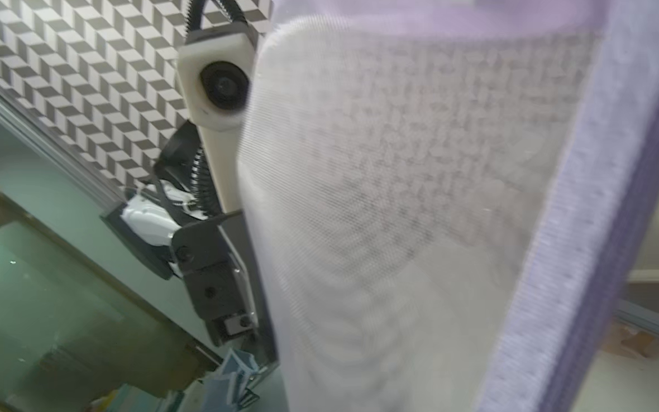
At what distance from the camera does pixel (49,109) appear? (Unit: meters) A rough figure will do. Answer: About 0.71 m.
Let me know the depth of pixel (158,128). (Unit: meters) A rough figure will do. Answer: About 0.71 m.
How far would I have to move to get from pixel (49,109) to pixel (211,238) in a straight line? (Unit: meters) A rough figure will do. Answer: About 0.67 m.
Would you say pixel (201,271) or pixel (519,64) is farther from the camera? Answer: Pixel (201,271).
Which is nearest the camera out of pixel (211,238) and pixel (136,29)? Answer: Pixel (211,238).
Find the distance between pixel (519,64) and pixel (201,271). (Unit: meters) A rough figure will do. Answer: About 0.19 m.
